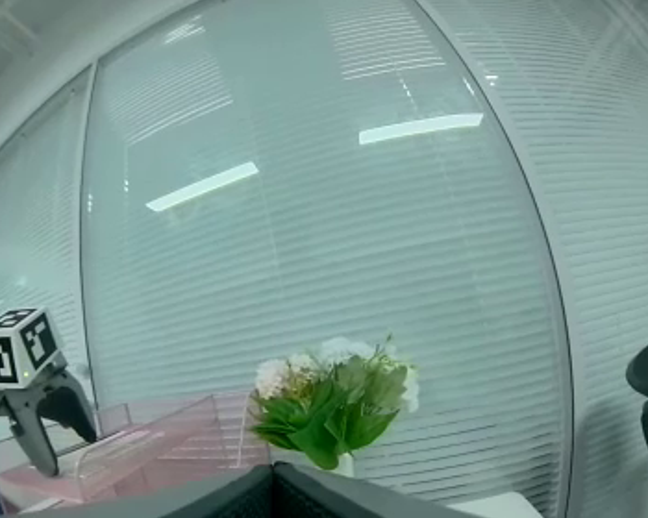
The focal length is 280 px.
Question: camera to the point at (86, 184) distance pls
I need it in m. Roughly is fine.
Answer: ~0.67 metres.

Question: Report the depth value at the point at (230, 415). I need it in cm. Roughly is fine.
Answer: ~45 centimetres.

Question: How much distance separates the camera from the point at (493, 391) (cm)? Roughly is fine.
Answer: ~44 centimetres.

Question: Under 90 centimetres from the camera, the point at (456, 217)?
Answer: Yes.

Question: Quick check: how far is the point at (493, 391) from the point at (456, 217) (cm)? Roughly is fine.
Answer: ~33 centimetres.

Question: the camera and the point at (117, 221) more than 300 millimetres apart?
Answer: Yes.

